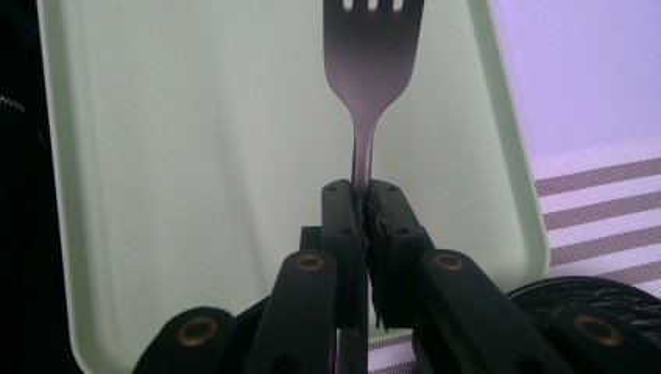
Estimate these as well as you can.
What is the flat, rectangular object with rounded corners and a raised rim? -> It is a tray.
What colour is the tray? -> Pale green
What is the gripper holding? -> A metal fork
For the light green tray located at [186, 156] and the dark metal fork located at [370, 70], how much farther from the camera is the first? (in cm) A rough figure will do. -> Relative to the dark metal fork located at [370, 70], the light green tray located at [186, 156] is further back by 10 centimeters.
